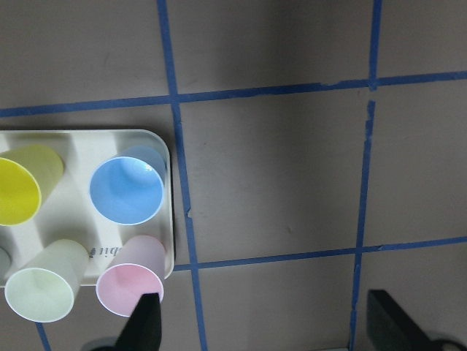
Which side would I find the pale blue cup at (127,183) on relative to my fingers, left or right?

left

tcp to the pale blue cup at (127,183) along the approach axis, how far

10.2in

